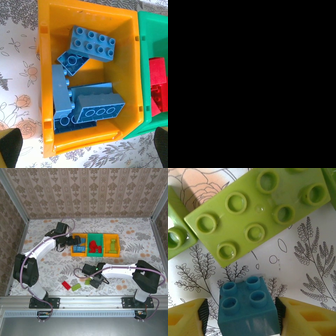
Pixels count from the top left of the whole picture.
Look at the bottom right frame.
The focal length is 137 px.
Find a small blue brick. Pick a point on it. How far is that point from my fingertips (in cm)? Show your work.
Where the fingertips would meet: at (241, 303), depth ≈ 9.3 cm
Small blue brick: at (246, 311), depth ≈ 7.2 cm
Ahead = object depth − fingertip depth = 7.2 − 9.3 = -2.1 cm
Right of the fingertips ≈ 0.2 cm
Down from the fingertips ≈ -0.4 cm
Straight-line distance = √(ahead² + right² + down²) = √((-2.1)² + 0.2² + (-0.4)²) = 2.1 cm
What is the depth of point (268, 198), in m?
0.06
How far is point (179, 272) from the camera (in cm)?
9.2
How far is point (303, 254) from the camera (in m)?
0.10
